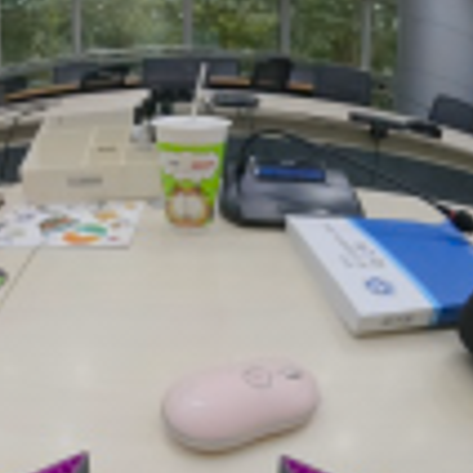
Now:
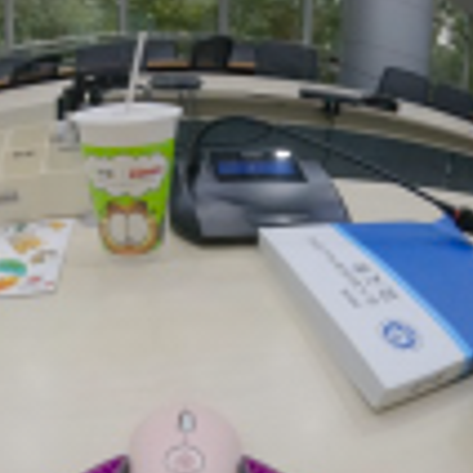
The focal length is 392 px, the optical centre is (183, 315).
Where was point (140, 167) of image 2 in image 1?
[199, 161]
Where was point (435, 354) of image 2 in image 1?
[405, 301]
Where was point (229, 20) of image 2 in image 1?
[291, 39]
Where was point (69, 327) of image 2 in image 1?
[139, 268]
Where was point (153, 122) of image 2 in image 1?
[211, 130]
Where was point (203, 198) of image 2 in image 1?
[246, 192]
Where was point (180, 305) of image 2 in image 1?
[221, 261]
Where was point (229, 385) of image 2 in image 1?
[250, 309]
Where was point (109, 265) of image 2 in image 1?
[170, 234]
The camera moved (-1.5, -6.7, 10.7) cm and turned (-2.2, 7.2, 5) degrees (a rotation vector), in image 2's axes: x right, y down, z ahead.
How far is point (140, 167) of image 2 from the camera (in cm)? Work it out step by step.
Match in image 1: (199, 161)
Lens distortion: too large to triangulate
Depth: about 29.0 cm
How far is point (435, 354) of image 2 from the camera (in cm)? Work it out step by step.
Match in image 1: (405, 301)
Lens distortion: too large to triangulate
Depth: about 22.8 cm
